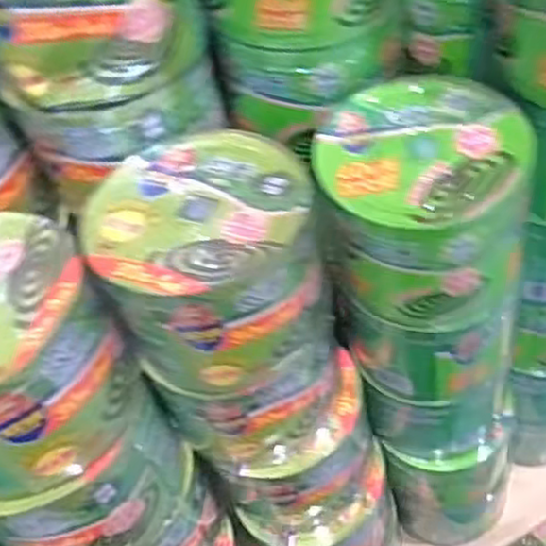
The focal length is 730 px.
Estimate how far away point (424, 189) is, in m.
0.45
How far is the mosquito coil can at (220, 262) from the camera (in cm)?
48.5
